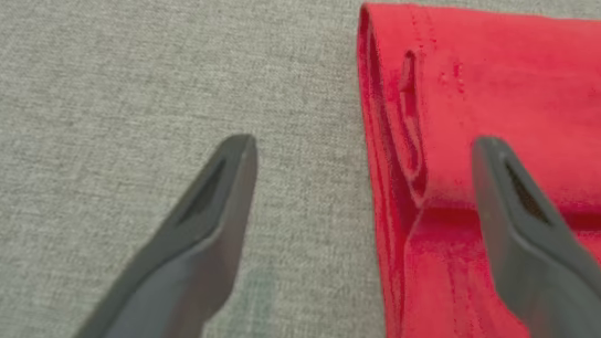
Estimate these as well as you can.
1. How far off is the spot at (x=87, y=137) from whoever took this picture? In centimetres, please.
15.5 cm.
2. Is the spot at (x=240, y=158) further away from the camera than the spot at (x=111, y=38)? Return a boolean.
False
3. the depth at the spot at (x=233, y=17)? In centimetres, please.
18.4 cm.
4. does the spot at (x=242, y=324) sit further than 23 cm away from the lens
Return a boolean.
False
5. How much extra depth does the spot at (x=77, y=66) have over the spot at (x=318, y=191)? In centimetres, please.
2.3 cm.
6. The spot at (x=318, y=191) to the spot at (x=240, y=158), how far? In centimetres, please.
5.4 cm.
